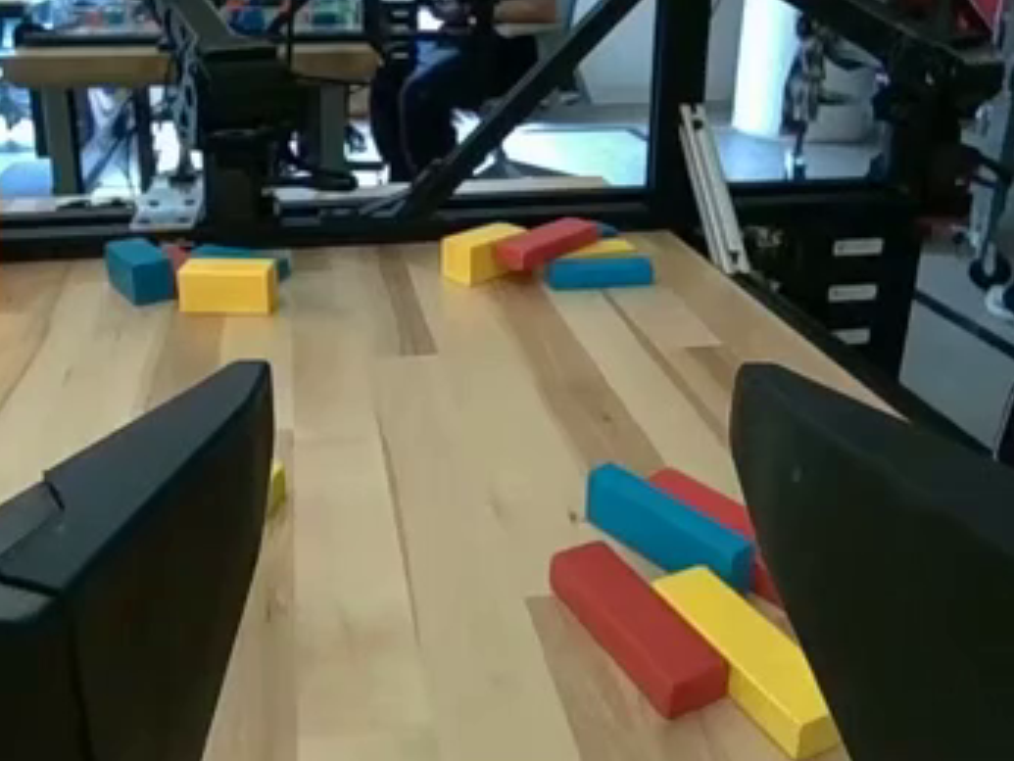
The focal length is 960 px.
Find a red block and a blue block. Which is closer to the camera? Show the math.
Red block: pixel (639, 630), depth ≈ 32.5 cm
Blue block: pixel (659, 527), depth ≈ 37.7 cm
Compare the depths: 32.5 < 37.7
Closer: red block
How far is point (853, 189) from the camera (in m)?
0.84
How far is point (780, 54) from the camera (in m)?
3.84
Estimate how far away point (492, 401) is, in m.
0.51
